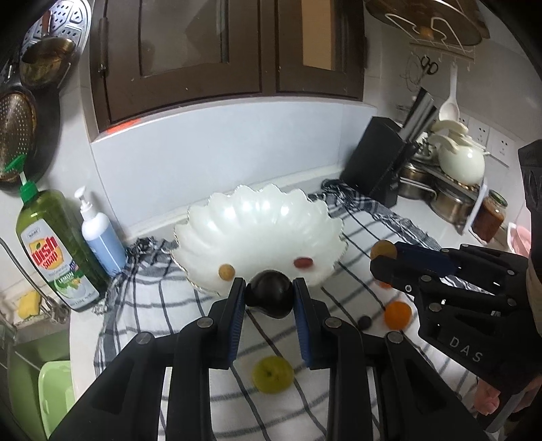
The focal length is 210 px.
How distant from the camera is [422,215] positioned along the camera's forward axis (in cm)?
47.6

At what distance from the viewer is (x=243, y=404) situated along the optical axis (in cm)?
18.1

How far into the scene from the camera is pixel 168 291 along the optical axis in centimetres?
31.1

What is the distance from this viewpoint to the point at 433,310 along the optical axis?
0.07 meters

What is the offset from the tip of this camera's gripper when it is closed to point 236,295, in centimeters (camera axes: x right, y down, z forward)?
(-1.5, -0.3, -3.3)

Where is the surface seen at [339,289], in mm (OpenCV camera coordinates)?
(114, 95, 313)

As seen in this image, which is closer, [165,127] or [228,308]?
[228,308]

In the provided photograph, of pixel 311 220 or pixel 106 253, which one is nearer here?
pixel 106 253

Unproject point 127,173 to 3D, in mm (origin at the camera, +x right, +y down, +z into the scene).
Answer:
(-254, -102, 301)

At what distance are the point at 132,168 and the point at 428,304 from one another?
421 mm

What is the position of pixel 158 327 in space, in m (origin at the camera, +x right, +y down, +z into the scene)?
(-0.167, 0.146, 0.258)

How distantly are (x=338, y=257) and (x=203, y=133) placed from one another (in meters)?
0.32

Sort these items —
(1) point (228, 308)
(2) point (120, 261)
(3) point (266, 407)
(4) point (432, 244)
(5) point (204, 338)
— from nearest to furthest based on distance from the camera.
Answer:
(5) point (204, 338) → (1) point (228, 308) → (3) point (266, 407) → (2) point (120, 261) → (4) point (432, 244)

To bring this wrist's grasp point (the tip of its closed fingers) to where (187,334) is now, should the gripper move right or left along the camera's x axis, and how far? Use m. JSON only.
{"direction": "left", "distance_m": 0.029}

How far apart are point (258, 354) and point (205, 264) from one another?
17.1cm

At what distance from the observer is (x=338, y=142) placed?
532mm

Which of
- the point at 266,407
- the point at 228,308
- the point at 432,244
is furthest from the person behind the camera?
the point at 432,244

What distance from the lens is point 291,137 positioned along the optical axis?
1.466ft

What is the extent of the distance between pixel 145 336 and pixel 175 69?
0.45 meters

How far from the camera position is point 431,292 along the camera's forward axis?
0.08 metres

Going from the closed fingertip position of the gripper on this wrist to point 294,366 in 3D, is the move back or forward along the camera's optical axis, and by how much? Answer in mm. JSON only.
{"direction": "forward", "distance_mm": 92}

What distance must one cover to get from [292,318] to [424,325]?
0.23 metres

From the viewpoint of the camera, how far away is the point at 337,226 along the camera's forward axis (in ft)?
1.12

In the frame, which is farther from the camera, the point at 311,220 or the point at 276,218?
the point at 276,218

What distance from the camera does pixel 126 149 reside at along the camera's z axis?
277mm

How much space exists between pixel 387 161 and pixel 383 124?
0.292 feet

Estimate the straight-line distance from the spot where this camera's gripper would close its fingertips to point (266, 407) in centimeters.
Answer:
17.9
